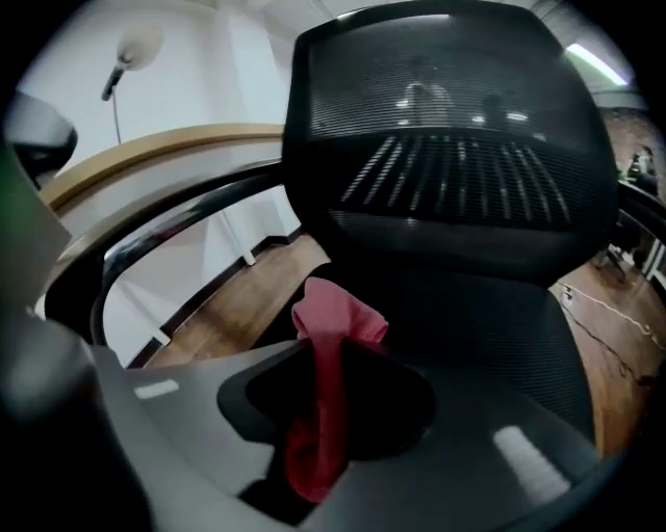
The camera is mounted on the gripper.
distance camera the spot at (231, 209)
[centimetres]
roughly 112.2 cm

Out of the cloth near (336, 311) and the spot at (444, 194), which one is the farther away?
the spot at (444, 194)

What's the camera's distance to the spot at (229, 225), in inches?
roughly 44.4 in

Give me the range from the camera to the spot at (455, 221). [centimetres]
roughly 17.0 cm

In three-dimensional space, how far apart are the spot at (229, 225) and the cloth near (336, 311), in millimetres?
roughly 1344 mm

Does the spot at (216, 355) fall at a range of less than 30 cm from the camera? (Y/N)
N

